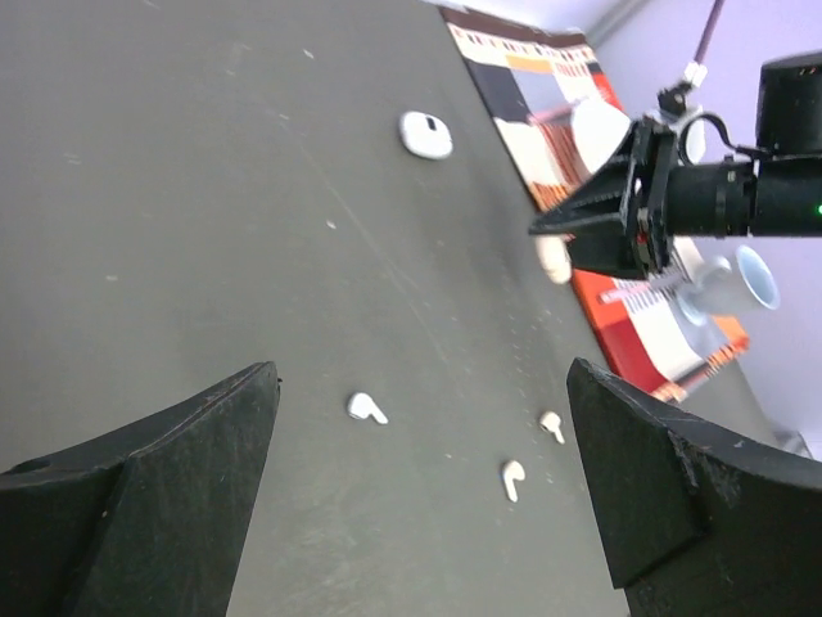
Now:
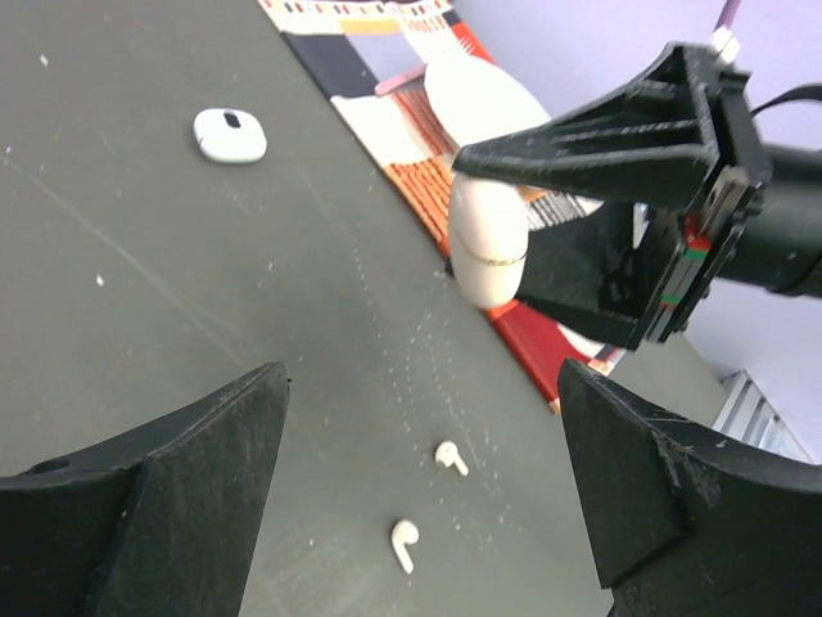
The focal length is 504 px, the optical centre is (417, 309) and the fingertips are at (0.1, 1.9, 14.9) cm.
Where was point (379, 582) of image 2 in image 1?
[491, 501]
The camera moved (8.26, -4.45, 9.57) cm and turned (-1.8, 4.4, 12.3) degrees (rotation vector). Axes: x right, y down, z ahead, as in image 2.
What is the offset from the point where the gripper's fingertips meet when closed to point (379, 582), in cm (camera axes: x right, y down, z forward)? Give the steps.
In image 1: (491, 501)
Lens distortion: small
Without the rotation = (491, 501) rotated by (1.8, -4.4, -12.3) degrees = (488, 466)
Disparity in y = 466 − 582 = -116 px
Pixels from centre = 466 − 309 = 157 px
Depth = (focal length × move down − pixels from centre × move ahead) / disparity = (504 × (-4.45) − 157 × 9.57) / (-116) = (-2242.8 − 1502.49) / (-116) = -3745.29 / (-116) = 32.3 cm
Right of the camera ≈ -2.5 cm
Down from the camera ≈ 17.8 cm
From the fingertips = (right, down, depth) − fingertips = (-2.5, 17.8, 32.3) − (0.1, 1.9, 14.9) = (-2.6, 15.9, 17.4) cm
Would the fingertips close on that exact spot? no
